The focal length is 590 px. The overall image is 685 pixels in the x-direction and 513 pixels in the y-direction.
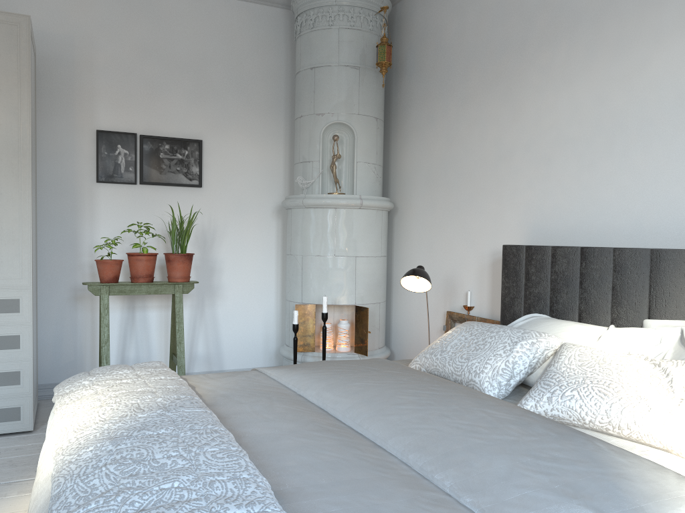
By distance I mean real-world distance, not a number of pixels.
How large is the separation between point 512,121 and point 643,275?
1.23 m

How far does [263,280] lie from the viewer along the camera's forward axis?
14.5ft

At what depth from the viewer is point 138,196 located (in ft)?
13.2

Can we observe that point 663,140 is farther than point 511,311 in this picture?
No

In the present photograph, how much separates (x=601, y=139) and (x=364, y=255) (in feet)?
5.51

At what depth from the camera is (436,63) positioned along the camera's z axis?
3.79 m

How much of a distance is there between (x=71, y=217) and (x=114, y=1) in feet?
4.75

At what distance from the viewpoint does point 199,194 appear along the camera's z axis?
4.19m

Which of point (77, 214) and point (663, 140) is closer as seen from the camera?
point (663, 140)

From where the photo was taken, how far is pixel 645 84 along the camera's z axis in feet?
7.96

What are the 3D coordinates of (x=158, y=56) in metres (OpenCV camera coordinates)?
(-1.25, -1.43, 4.02)

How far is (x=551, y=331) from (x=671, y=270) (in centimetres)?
48

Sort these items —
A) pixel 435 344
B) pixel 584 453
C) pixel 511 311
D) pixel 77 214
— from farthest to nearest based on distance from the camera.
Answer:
pixel 77 214, pixel 511 311, pixel 435 344, pixel 584 453

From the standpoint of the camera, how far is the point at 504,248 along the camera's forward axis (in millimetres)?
2962

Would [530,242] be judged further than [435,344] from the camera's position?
Yes

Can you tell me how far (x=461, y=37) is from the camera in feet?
11.7

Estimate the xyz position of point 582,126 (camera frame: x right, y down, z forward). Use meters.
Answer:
(1.10, -0.65, 2.72)

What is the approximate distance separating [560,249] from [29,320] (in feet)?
8.77

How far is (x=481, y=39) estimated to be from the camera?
338cm

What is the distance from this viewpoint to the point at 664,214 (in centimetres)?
235

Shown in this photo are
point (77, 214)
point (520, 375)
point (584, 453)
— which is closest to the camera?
point (584, 453)

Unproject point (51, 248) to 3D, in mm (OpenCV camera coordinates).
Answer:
(-1869, -124, 3806)

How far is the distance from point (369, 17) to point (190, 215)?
1732 mm
